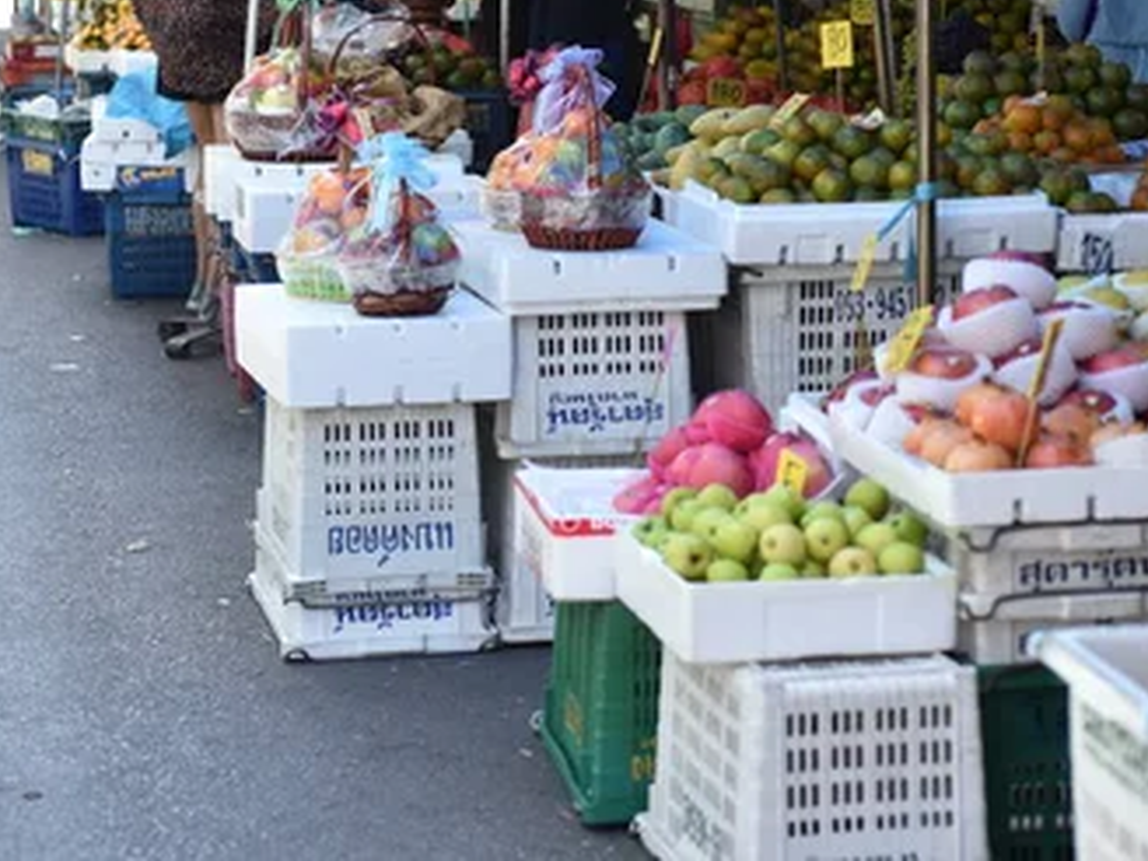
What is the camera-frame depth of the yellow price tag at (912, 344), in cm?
543.4
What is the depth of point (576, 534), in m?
5.414
